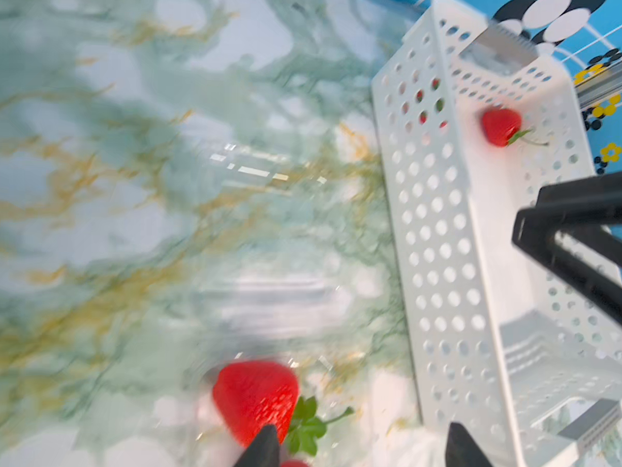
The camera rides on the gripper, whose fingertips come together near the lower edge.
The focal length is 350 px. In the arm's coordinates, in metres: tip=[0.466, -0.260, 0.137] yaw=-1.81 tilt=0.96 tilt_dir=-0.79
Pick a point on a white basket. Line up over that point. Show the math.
White basket: at (489, 310)
Going straight down, the gripper lands at: (235, 407)
Gap right in the image ≈ 0.118 m
Gap up in the image ≈ 0.046 m
Image right, in the arm's axes = (cos(yaw), sin(yaw)) = (cos(-1.81), sin(-1.81)) = (-0.237, -0.972)
Image up, in the arm's axes = (-sin(yaw), cos(yaw)) = (0.972, -0.237)
Move = gap right * image right + gap up * image up = 0.118 * (-0.237, -0.972) + 0.046 * (0.972, -0.237) = (0.017, -0.126) m
Target = tip + move = (0.466, -0.260) + (0.017, -0.126) = (0.483, -0.386) m
Length of the move = sqrt(0.017^2 + (-0.126)^2) = 0.127 m
Lined up already (within 0.02 m)? 0.127 >= 0.02, so no
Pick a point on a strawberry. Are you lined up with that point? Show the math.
Strawberry: at (254, 392)
Going straight down, the gripper lands at: (235, 407)
Gap right in the image ≈ 0.008 m
Gap up in the image ≈ 0.007 m
Image right, in the arm's axes = (cos(yaw), sin(yaw)) = (cos(-1.81), sin(-1.81)) = (-0.237, -0.972)
Image up, in the arm's axes = (-sin(yaw), cos(yaw)) = (0.972, -0.237)
Move = gap right * image right + gap up * image up = 0.008 * (-0.237, -0.972) + 0.007 * (0.972, -0.237) = (0.005, -0.009) m
Target = tip + move = (0.466, -0.260) + (0.005, -0.009) = (0.471, -0.269) m
Length of the move = sqrt(0.005^2 + (-0.009)^2) = 0.010 m
Lined up (within 0.02 m)? 0.010 < 0.02, so yes
